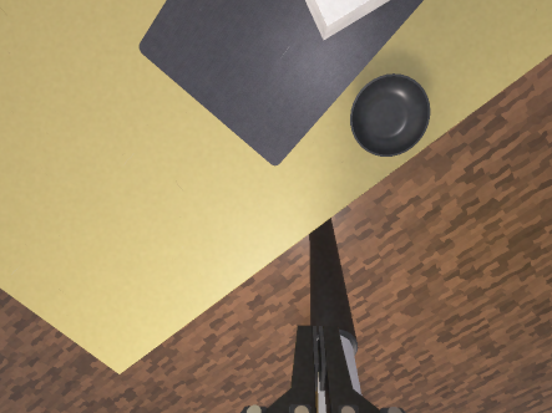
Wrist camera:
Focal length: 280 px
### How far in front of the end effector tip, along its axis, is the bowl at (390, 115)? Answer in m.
0.33 m

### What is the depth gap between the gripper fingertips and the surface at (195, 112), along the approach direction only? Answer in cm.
34 cm

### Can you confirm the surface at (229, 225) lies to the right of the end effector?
no

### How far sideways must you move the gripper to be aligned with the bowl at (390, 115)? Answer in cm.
12 cm to the right

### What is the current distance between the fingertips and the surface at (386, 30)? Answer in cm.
40 cm

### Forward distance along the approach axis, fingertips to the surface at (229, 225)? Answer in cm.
34 cm

